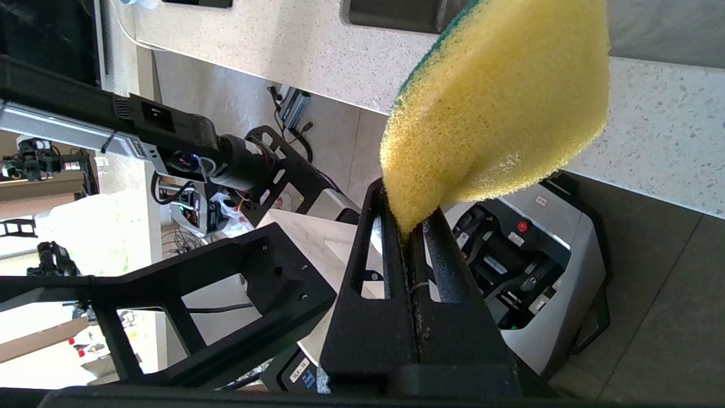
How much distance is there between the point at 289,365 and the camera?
528mm

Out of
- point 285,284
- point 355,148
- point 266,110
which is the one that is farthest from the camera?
point 266,110

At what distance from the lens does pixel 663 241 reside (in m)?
0.968

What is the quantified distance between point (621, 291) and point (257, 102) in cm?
189.9

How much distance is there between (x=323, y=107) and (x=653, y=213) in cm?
133.6

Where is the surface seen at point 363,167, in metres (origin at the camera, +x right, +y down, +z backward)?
(-0.003, -0.166, -1.638)

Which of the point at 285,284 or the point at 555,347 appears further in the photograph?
the point at 555,347

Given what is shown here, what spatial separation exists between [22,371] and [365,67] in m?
3.467

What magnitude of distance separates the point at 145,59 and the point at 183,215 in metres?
1.770

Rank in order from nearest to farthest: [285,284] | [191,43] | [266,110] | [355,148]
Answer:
[285,284], [191,43], [355,148], [266,110]

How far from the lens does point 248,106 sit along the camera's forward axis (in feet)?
7.061

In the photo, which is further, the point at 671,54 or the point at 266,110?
the point at 266,110

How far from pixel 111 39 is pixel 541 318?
1.473m

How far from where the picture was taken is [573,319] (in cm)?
93.8

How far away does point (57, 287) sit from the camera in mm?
208

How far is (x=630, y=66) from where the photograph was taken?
0.293 m

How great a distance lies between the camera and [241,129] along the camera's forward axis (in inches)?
88.59

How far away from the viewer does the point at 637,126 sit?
298mm

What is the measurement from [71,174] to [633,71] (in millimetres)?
2349

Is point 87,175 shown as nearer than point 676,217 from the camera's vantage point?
No

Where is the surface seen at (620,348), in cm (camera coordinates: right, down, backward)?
(76.0, 42.6, -107.1)

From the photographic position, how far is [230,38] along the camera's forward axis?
666 millimetres

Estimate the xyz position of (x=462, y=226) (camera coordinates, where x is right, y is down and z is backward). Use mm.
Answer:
(300, 66, -1113)
